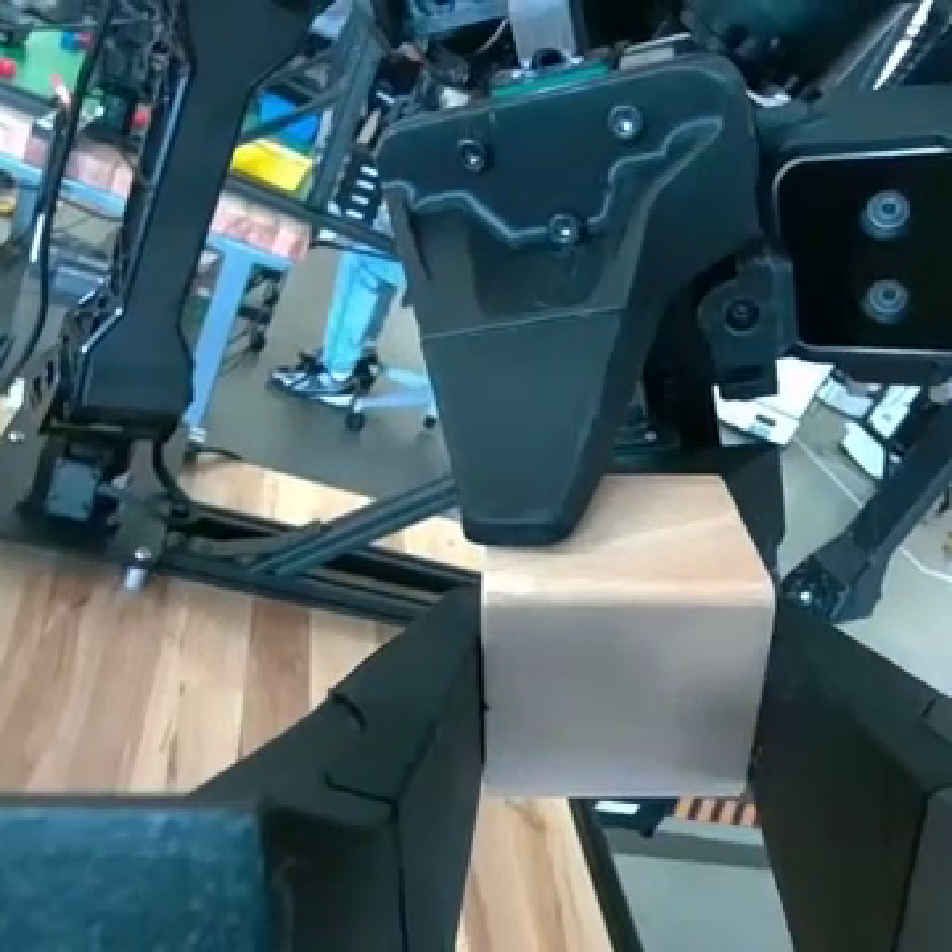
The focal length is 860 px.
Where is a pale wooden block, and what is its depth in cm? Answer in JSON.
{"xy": [625, 649], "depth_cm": 9.3}
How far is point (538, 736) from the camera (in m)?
0.10
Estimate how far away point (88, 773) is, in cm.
44.6
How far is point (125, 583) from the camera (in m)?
0.57
